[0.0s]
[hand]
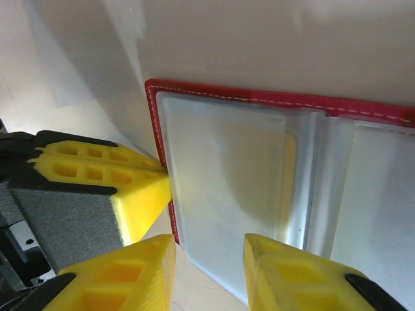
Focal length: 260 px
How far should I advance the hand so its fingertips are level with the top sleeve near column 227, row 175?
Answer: 14 millimeters
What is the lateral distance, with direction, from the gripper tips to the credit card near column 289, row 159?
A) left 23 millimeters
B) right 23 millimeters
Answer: B
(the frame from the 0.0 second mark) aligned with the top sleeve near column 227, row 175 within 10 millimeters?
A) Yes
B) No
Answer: B
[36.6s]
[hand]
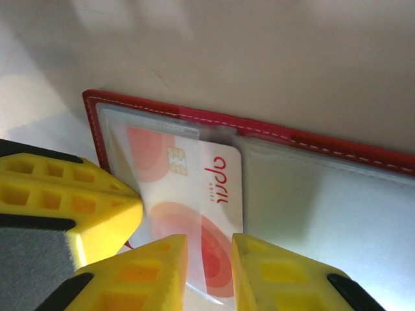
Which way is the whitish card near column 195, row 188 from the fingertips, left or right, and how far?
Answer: Left 6 millimeters
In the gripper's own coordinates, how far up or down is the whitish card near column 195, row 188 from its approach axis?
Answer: Up 14 millimeters
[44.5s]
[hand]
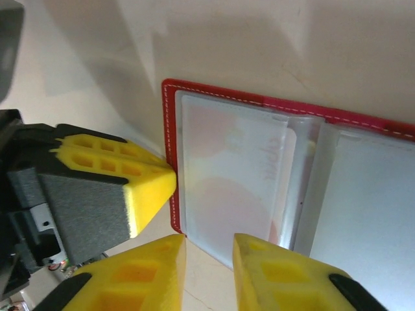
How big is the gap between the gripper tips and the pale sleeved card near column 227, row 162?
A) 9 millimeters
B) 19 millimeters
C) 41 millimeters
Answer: C
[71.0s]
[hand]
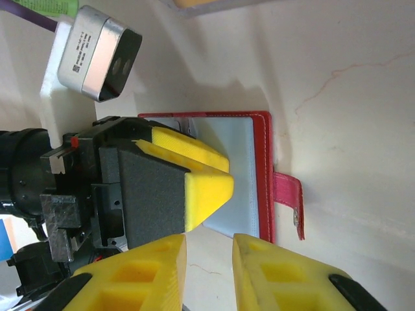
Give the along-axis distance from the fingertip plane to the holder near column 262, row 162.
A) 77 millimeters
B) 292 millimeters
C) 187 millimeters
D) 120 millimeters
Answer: A
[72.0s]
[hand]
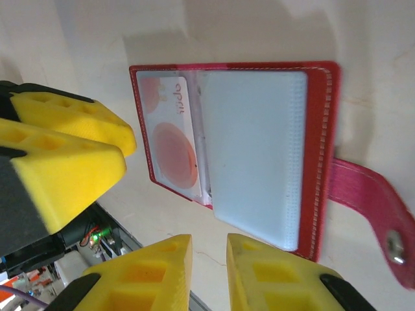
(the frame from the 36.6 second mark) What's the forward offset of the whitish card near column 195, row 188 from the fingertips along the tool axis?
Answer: 17 millimeters
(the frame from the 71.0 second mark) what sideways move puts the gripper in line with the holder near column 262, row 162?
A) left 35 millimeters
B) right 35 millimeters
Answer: B
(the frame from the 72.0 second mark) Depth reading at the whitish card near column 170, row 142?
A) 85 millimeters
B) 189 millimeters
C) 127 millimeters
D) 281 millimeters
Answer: B
